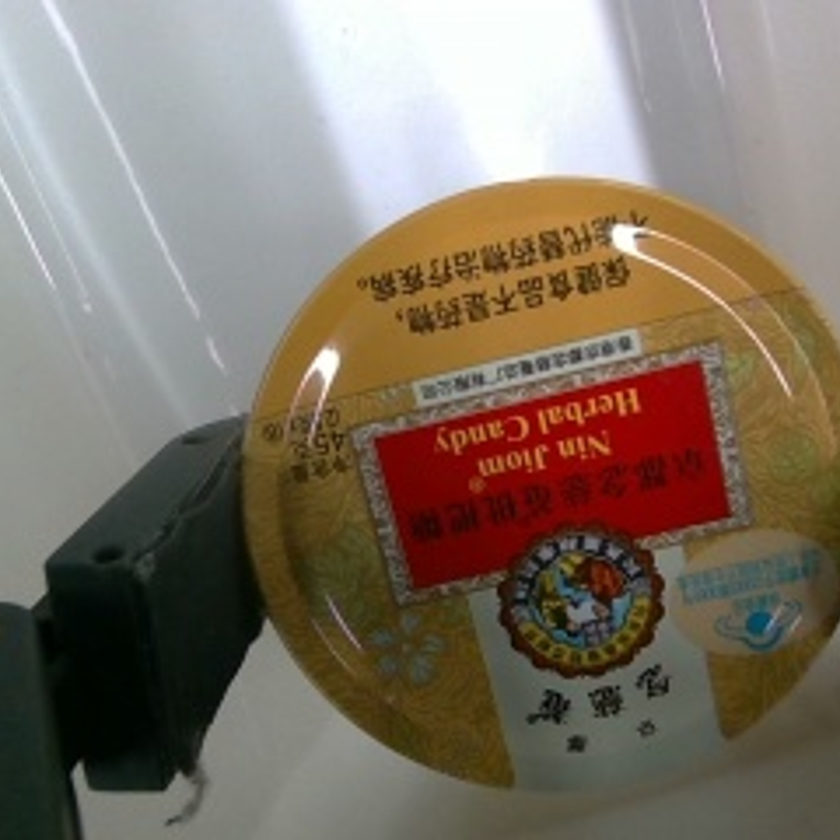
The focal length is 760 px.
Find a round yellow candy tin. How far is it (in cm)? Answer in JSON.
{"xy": [561, 460], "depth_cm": 7.7}
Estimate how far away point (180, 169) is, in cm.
15.5
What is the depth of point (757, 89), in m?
0.168
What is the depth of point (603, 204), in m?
0.072
